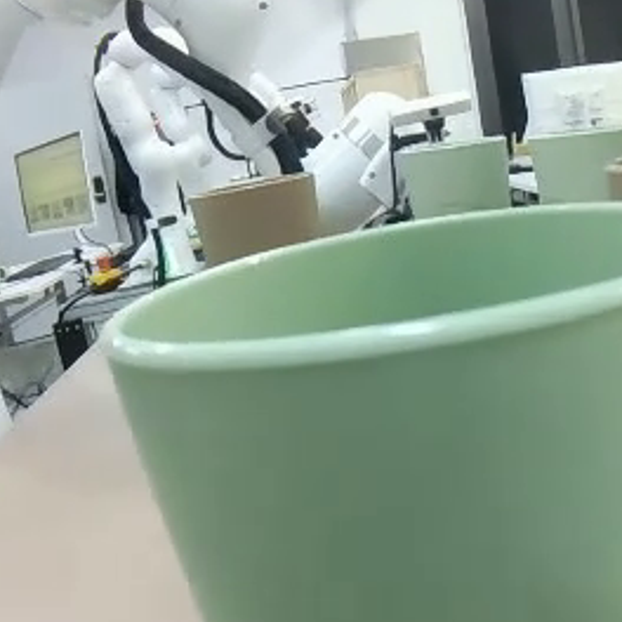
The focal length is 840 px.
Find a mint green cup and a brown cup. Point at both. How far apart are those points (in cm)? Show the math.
Mint green cup: pixel (439, 441), depth ≈ 6.9 cm
Brown cup: pixel (260, 215), depth ≈ 52.7 cm
Gap in the image plane ≈ 16.8 cm
Depth gap = 52.7 − 6.9 = 45.8 cm
Distance = √(gap in the image plane² + depth gap²) = √(16.8² + 45.8²) = 48.8 cm
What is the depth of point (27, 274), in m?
2.826
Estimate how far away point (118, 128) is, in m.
2.415
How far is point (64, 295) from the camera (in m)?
2.516
